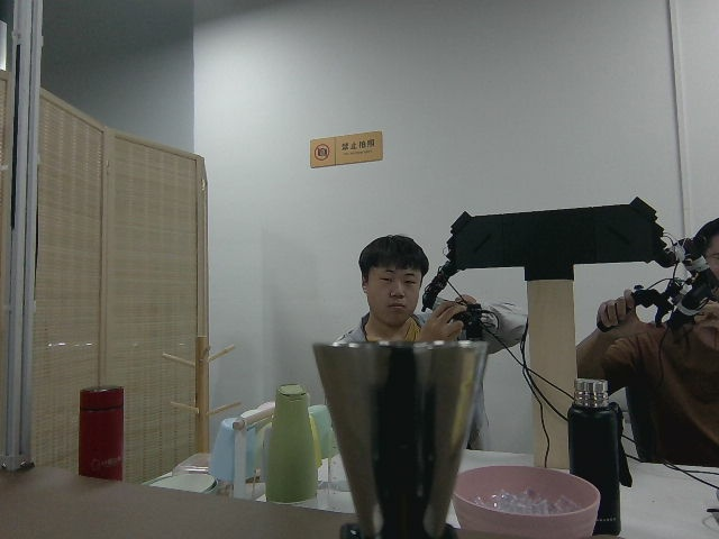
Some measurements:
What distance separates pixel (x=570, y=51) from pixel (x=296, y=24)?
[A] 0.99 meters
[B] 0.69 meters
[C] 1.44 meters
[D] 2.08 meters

[C]

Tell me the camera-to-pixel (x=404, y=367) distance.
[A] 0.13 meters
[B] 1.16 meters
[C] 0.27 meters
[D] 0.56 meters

[A]

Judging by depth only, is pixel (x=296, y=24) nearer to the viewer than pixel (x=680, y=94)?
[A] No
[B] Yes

[A]

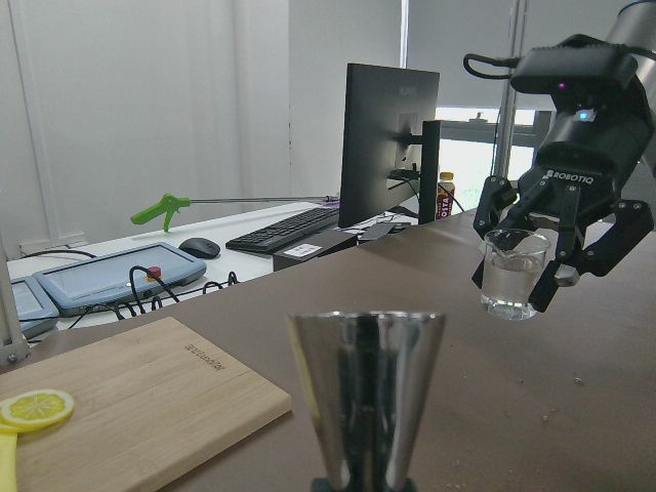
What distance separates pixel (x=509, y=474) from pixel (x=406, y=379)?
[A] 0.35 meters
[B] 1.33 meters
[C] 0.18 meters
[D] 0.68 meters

[A]

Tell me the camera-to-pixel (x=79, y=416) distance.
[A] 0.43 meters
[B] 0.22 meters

[A]

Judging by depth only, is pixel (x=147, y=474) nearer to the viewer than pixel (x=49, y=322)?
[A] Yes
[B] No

[A]

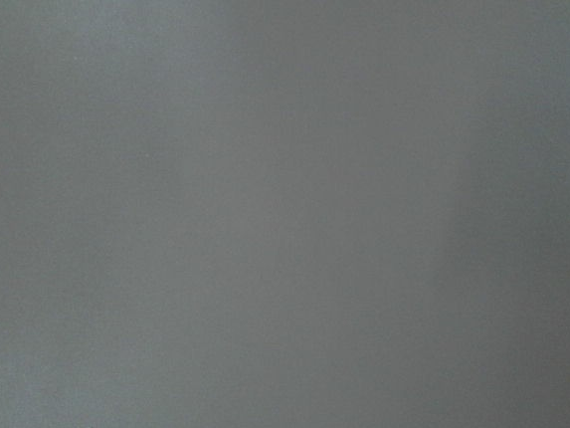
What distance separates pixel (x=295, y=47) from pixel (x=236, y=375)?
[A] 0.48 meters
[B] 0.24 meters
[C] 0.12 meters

[B]

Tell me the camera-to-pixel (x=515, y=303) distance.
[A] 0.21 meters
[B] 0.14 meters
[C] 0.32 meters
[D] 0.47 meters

[C]

